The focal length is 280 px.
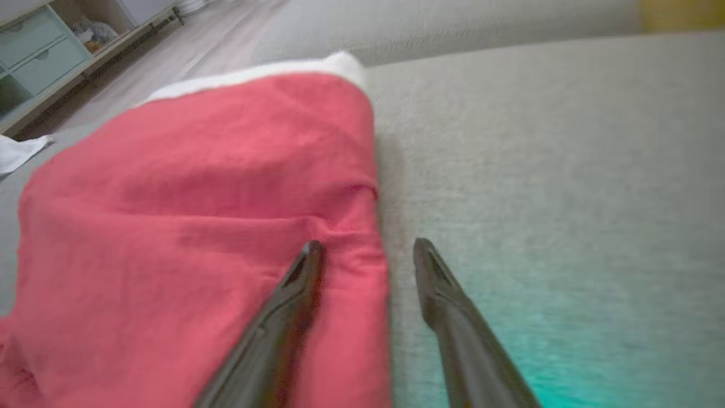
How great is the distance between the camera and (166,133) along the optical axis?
0.358ft

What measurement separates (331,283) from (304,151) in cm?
4.8

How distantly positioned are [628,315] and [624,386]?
2.1 centimetres

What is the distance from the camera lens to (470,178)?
0.404 feet

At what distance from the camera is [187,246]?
9.1cm

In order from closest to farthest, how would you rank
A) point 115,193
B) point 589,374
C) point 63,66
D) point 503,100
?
point 589,374, point 115,193, point 503,100, point 63,66

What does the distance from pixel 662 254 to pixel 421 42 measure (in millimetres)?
352

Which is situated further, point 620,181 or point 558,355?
point 620,181

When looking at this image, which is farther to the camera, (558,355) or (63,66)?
(63,66)

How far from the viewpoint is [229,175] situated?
97 mm

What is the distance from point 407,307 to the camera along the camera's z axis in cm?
9.5

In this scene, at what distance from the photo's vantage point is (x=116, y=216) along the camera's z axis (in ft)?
0.31

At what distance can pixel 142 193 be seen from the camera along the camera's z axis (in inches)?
3.85

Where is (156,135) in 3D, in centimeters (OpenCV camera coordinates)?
(-8.3, -3.7, 11.0)

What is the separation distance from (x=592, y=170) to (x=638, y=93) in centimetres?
7.2

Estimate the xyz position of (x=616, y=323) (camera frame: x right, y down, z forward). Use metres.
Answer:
(0.075, 0.028, 0.080)

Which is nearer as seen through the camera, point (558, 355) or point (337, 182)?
point (558, 355)

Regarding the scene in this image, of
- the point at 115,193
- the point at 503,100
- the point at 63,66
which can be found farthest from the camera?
the point at 63,66

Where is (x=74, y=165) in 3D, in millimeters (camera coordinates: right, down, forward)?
(-116, -25, 108)

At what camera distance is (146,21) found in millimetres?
2009

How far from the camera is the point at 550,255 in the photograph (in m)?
0.10

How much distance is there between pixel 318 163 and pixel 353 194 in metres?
0.02
